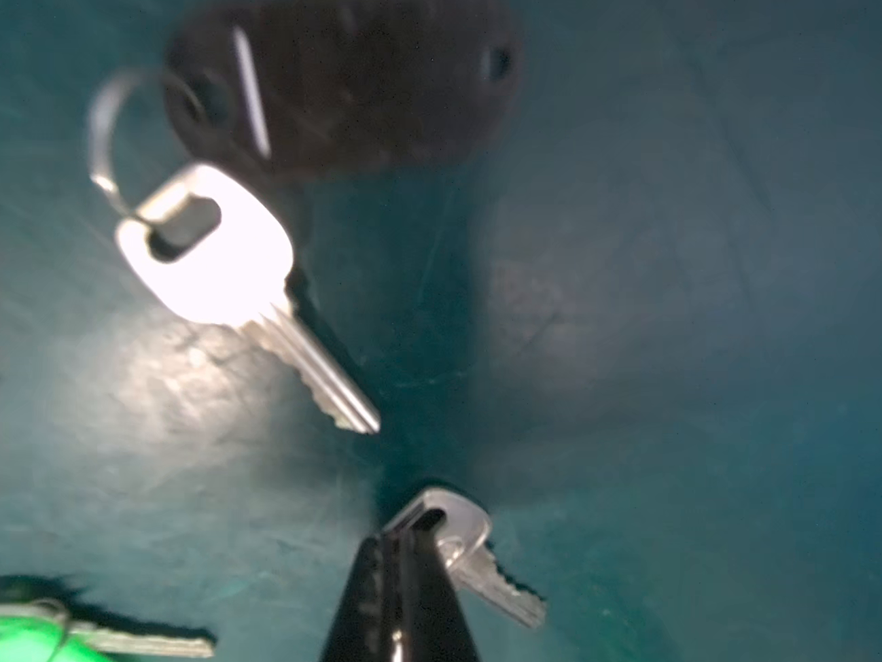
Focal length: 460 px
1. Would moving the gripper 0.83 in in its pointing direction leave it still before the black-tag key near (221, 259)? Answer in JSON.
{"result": false}
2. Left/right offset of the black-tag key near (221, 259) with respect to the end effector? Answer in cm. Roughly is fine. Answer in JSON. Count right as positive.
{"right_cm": -3}
